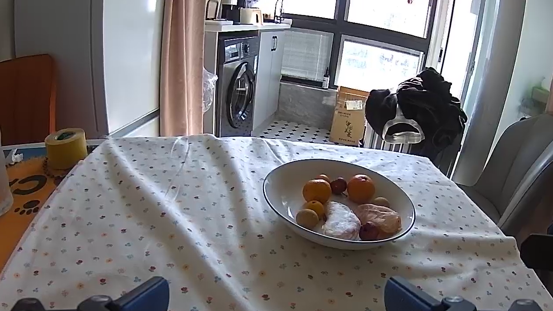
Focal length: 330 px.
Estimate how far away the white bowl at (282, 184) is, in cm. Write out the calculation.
Actual span ≈ 20.2 cm
Edges: (263, 186), (413, 223)
Span in pixels = sqrt((413 - 263)^2 + (223 - 186)^2) = 154 px
Depth = focal length * actual span / span in pixels = 330 * 20.2 / 154 = 43.3 cm
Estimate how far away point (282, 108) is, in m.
2.976
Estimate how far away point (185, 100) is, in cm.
130.2
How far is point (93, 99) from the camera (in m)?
0.920
